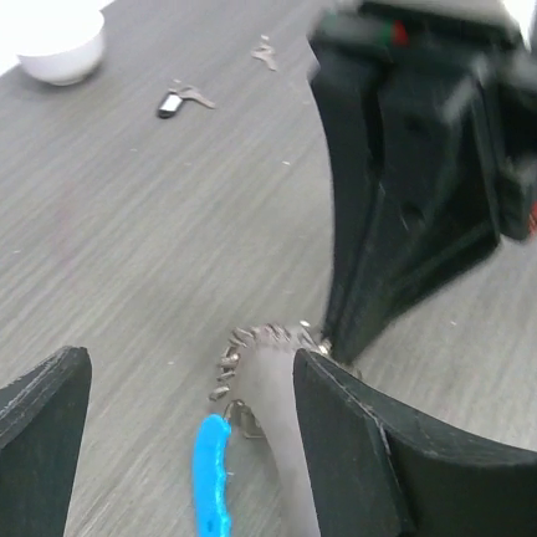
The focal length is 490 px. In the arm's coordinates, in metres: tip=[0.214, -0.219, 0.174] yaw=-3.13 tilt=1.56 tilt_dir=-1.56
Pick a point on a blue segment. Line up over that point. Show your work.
Blue segment: at (214, 522)
Spot straight below the gripper: (240, 509)
Error right in the image ≈ -0.013 m
Error up in the image ≈ -0.008 m
Image right, in the arm's axes = (cos(yaw), sin(yaw)) = (cos(-3.13), sin(-3.13)) = (-1.000, -0.012)
Image up, in the arm's axes = (-sin(yaw), cos(yaw)) = (0.012, -1.000)
Move = error right × image right + error up × image up = -0.013 × (-1.000, -0.012) + (-0.008) × (0.012, -1.000) = (0.013, 0.008) m
Target = tip + move = (0.214, -0.219) + (0.013, 0.008) = (0.227, -0.211) m
Distance to move = √(0.013² + 0.008²) = 0.015 m
Lined up before moving (within 0.02 m)? 0.015 < 0.02, so yes
